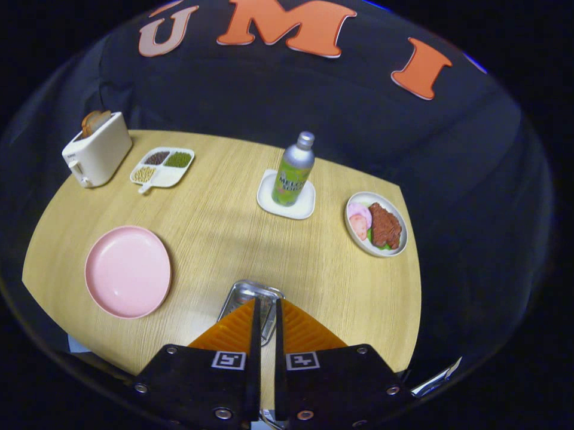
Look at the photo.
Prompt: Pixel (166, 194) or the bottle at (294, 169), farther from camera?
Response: pixel (166, 194)

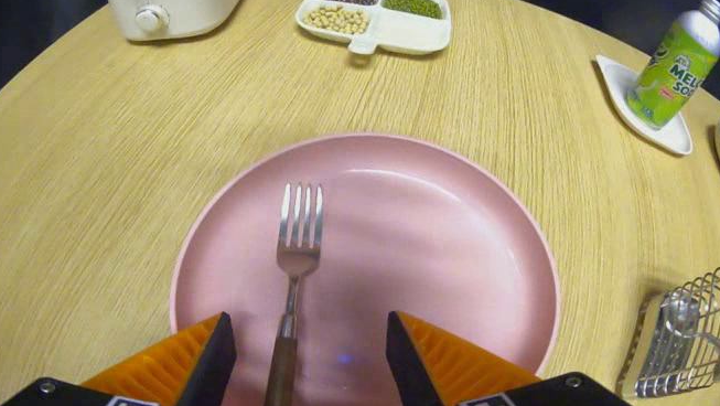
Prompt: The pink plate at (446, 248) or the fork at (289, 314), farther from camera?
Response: pink plate

